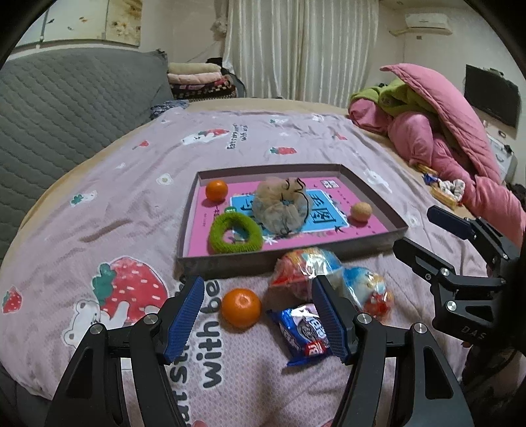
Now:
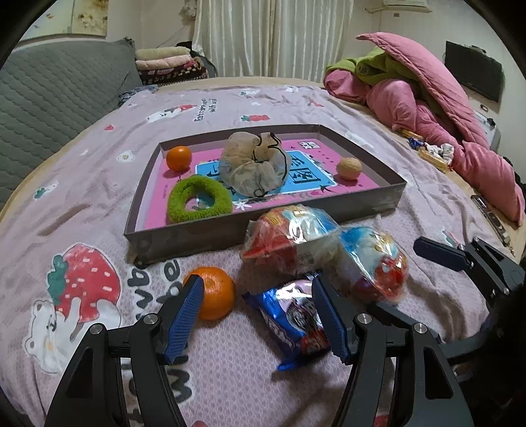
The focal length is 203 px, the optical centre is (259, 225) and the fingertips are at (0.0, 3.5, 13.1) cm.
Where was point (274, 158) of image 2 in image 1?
[298, 201]
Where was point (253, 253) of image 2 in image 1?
[278, 282]
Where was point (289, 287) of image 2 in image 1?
[301, 308]
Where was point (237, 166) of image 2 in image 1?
[267, 206]
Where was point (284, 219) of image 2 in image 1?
[302, 259]
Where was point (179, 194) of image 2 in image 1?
[219, 227]
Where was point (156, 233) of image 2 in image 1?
[200, 258]
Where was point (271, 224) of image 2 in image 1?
[292, 262]
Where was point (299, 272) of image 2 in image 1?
[309, 298]
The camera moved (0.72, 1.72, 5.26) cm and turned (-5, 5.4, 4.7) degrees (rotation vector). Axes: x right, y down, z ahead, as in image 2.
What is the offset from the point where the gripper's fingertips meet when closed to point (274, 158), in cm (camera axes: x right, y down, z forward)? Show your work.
Match in image 1: (298, 201)
Lens distortion: too large to triangulate
Estimated depth ≈ 22.8 cm
Right of the camera ≈ 1.7 cm
Down from the camera ≈ -7.8 cm
Offset = (right, down, depth) - fingertips = (1.7, -7.8, 22.8) - (0.0, 3.5, 13.1) = (1.7, -11.3, 9.7) cm
Is that point where the fingertips would close? no
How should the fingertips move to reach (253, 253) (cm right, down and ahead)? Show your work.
Match in image 1: (278, 282)
Lens distortion: small
With the camera's turn undone = (278, 282) rotated by (5, -5.4, -4.7) degrees = (262, 262)
Disparity in x = 262 - 253 = 9 px, too small to triangulate
Estimated depth ≈ 12.6 cm
Right of the camera = (x - centre x) × depth / focal length = (253 - 259) × 12.6 / 203 = -0.4 cm
Down from the camera = (y - centre y) × depth / focal length = (253 - 225) × 12.6 / 203 = 1.7 cm
Offset = (right, down, depth) - fingertips = (-0.4, 1.7, 12.6) - (0.0, 3.5, 13.1) = (-0.4, -1.8, -0.5) cm
Is that point where the fingertips would close? maybe
